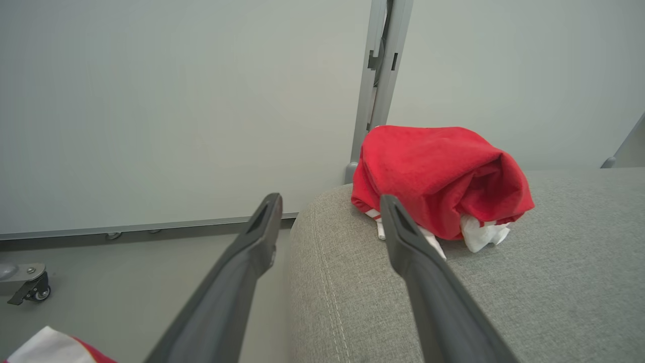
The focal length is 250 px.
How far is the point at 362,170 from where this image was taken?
0.311m

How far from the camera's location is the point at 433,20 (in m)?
0.506

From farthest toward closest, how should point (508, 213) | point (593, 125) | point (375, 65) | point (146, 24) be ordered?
point (593, 125)
point (375, 65)
point (146, 24)
point (508, 213)

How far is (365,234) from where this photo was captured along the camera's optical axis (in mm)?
278

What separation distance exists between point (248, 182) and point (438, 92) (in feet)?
1.705

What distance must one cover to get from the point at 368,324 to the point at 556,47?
0.803 metres

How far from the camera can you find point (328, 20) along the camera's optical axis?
471 mm

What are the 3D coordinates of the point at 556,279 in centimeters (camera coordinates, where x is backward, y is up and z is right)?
(-21.4, -9.0, 21.3)

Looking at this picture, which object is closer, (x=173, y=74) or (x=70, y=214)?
(x=173, y=74)

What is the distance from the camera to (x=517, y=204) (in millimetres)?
184

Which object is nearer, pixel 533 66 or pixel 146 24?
pixel 146 24

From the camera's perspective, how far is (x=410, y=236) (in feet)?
0.275

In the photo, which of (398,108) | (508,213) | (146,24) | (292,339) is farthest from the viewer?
(398,108)

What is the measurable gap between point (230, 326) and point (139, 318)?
63.5cm

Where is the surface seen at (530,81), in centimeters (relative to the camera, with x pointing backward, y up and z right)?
(-62.2, 25.7, 54.3)

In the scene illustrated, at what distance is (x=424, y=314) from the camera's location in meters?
0.065

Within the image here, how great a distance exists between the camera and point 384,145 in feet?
0.956

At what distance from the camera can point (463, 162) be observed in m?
0.191

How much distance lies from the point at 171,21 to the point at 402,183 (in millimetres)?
482

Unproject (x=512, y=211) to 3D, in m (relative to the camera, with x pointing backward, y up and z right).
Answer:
(-0.187, -0.024, 0.147)

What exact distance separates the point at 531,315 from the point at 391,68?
1.659 feet

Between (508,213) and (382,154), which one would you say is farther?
(382,154)

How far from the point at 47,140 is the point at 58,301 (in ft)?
1.179
